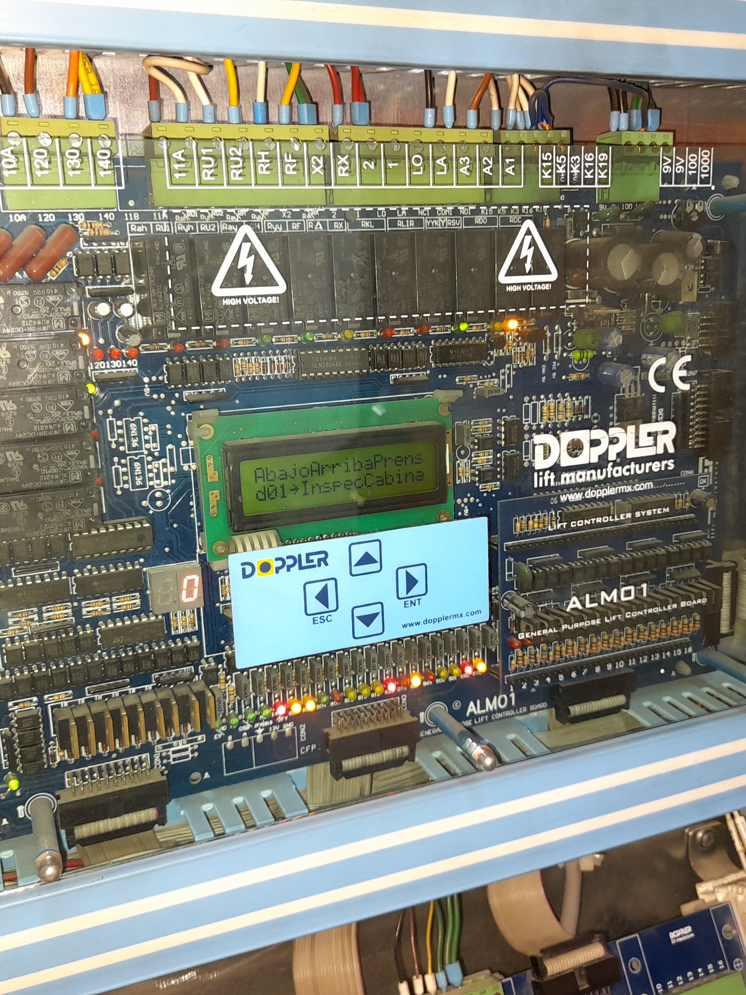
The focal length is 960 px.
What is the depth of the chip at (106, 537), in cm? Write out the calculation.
Edge pixels: (70, 543), (152, 532)
Physical size ≈ 2.5 cm
Size in pixels = √((152 - 70)² + (543 - 532)²) = 83 px
Depth = focal length · physical size / size in pixels = 960 · 2.5 / 83 = 28.9 cm
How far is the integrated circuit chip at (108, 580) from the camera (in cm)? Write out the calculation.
Edge pixels: (74, 588), (142, 576)
Physical size ≈ 2.1 cm
Size in pixels = √((142 - 74)² + (588 - 576)²) = 69 px
Depth = focal length · physical size / size in pixels = 960 · 2.1 / 69 = 29.2 cm
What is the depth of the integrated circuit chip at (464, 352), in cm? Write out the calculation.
Edge pixels: (431, 354), (489, 351)
Physical size ≈ 2.0 cm
Size in pixels = √((489 - 431)² + (354 - 351)²) = 58 px
Depth = focal length · physical size / size in pixels = 960 · 2.0 / 58 = 33.1 cm
